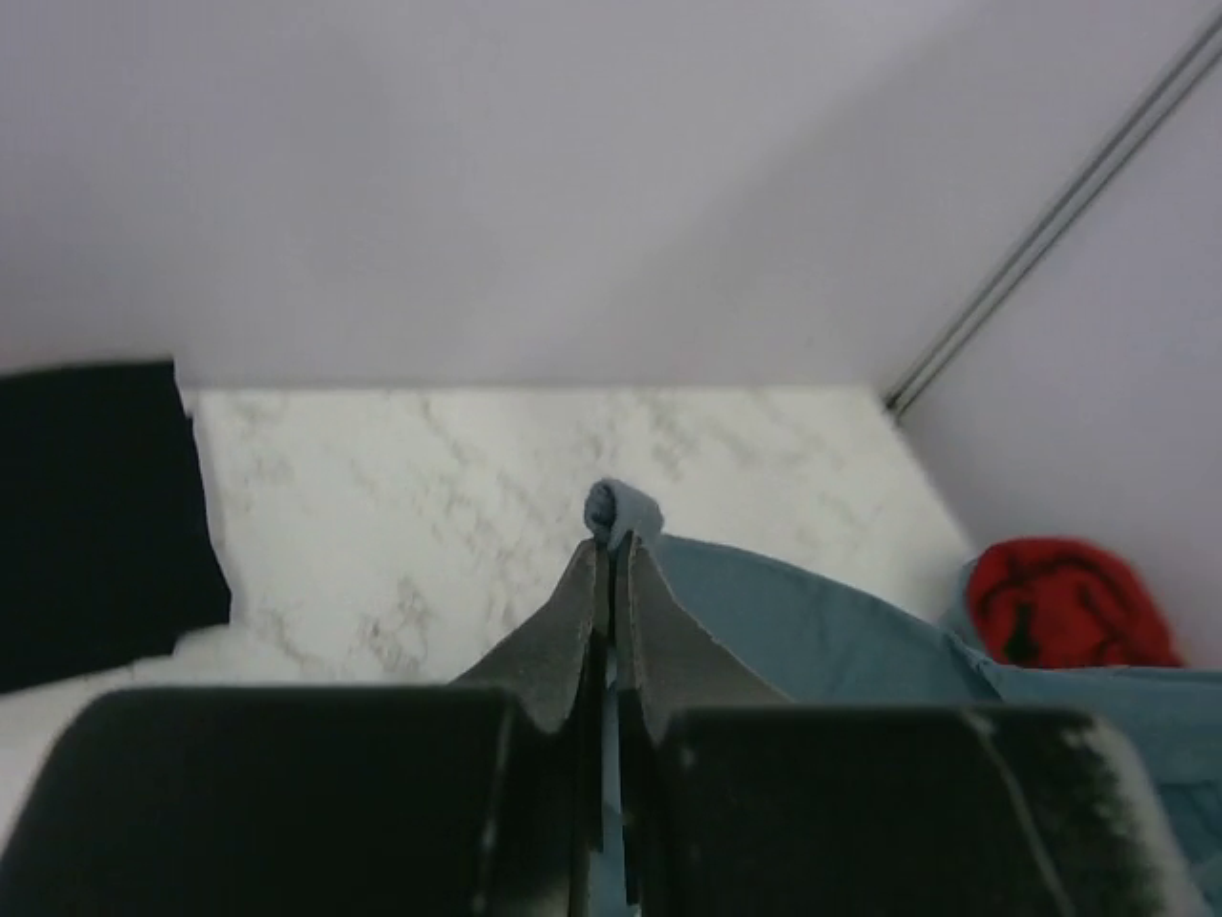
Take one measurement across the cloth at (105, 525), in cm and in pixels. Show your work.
True size ≈ 22.4 cm
Opposite edges: (92, 368), (117, 665)
Size in the image = sqrt((117 - 92)^2 + (665 - 368)^2) = 298 px
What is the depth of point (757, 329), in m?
0.872
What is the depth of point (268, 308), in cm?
64.1
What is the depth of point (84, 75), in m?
0.460
